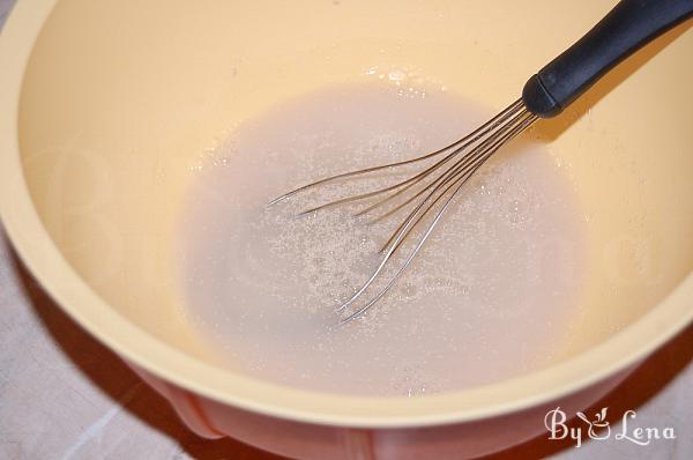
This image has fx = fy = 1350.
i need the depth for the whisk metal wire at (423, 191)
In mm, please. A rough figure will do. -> 593 millimeters
